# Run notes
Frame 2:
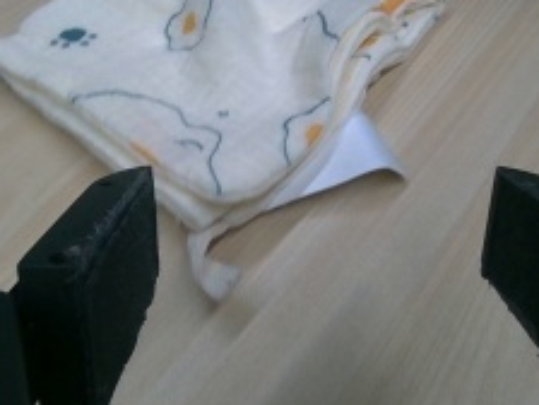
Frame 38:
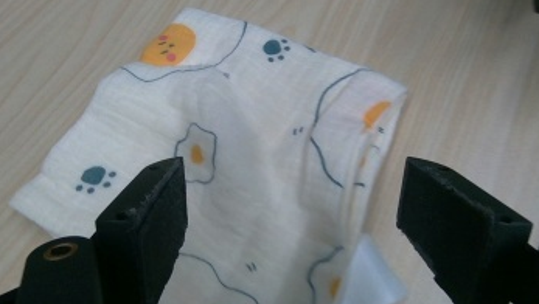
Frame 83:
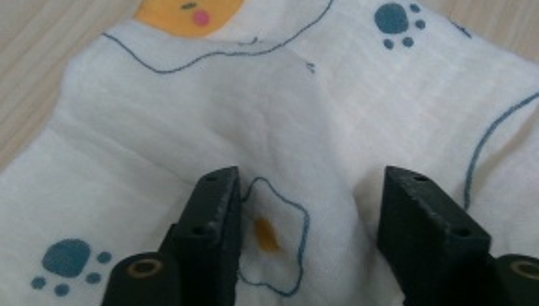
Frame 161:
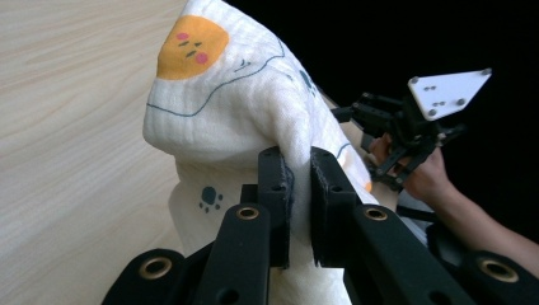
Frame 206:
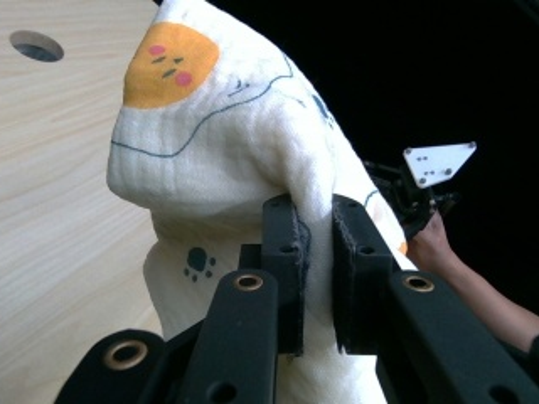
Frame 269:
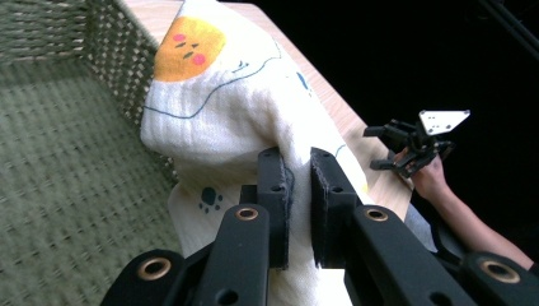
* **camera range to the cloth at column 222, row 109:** 0.11 metres
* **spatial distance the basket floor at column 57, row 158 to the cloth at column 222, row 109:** 0.23 metres
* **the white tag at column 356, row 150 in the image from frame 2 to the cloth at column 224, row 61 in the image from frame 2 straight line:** 0.06 metres
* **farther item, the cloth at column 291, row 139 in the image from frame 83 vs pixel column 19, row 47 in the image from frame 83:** pixel column 19, row 47 in the image from frame 83
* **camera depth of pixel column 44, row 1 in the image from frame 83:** 0.14 metres
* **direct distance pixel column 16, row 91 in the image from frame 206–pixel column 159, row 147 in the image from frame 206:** 0.33 metres
